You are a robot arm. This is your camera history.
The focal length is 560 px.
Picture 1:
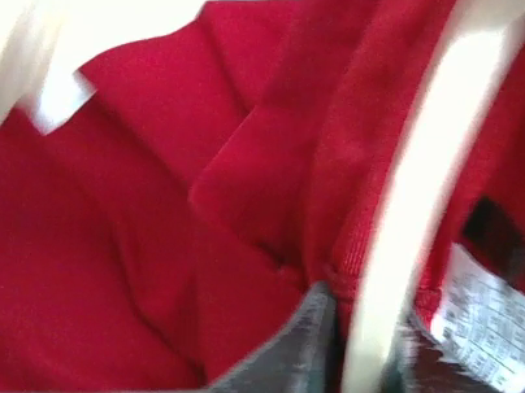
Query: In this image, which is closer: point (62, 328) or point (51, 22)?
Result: point (62, 328)
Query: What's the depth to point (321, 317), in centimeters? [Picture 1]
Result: 11.3 cm
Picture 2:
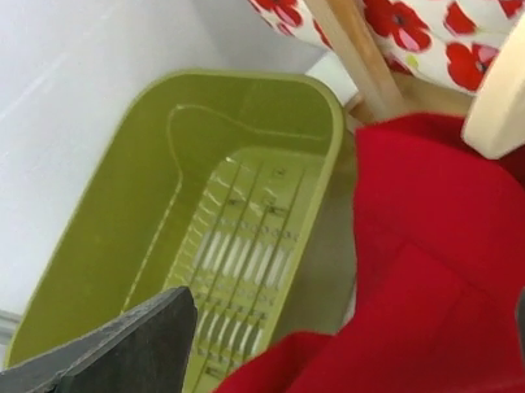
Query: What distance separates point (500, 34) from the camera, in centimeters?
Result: 34.8 cm
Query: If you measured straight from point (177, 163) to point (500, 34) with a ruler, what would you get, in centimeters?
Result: 44.3 cm
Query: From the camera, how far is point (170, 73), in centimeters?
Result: 64.1 cm
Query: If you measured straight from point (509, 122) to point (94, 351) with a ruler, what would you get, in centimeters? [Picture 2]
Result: 8.4 cm
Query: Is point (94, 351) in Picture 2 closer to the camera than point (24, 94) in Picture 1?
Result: yes
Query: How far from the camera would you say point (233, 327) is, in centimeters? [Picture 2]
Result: 63.5 cm
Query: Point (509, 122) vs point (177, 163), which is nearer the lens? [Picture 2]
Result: point (509, 122)
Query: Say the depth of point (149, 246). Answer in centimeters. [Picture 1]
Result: 31.3 cm
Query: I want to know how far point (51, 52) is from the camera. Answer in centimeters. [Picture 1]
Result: 36.6 cm
